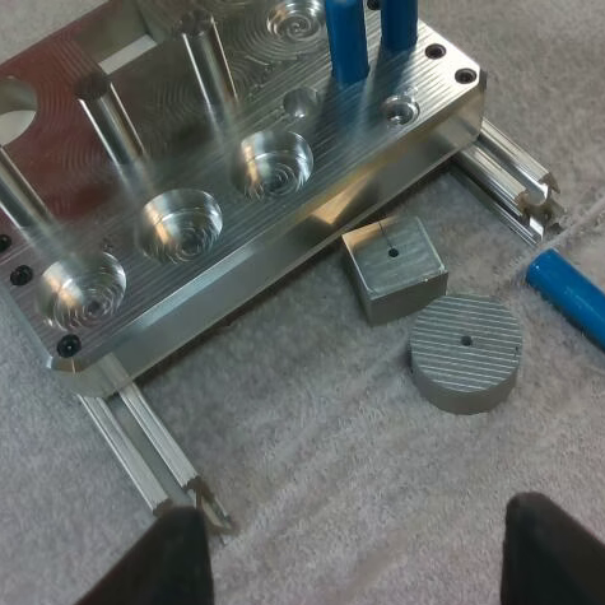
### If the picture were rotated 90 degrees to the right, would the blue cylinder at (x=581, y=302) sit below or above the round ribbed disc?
below

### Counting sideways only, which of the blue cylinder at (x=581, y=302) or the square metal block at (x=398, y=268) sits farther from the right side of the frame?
the square metal block

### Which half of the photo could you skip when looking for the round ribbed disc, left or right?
left

